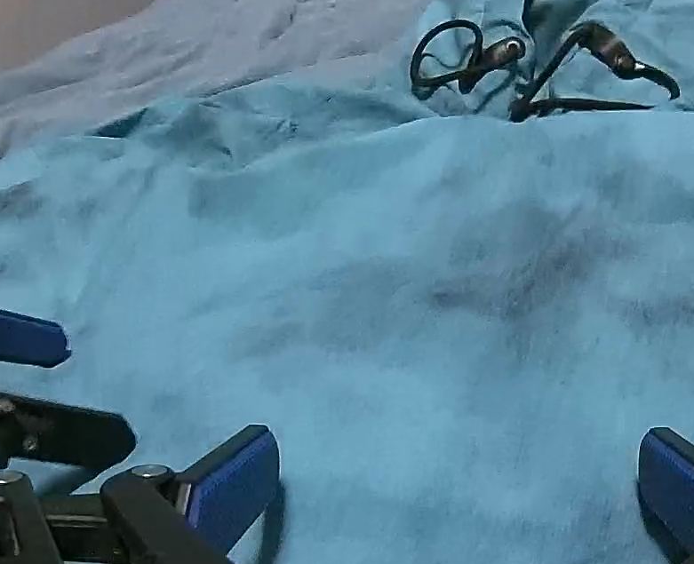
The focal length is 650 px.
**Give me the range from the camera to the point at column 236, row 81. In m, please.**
0.681 metres

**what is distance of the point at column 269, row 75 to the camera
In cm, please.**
67.5 centimetres

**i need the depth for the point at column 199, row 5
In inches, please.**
42.6 inches

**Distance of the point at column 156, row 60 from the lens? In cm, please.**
85.2 centimetres

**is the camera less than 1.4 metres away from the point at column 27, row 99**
yes

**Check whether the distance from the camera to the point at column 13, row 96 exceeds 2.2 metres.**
no

